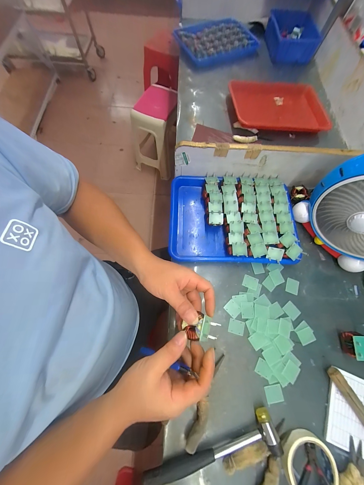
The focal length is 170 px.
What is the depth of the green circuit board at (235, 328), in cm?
38.5
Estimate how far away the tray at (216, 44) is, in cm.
77.4
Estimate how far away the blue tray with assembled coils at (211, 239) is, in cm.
45.4
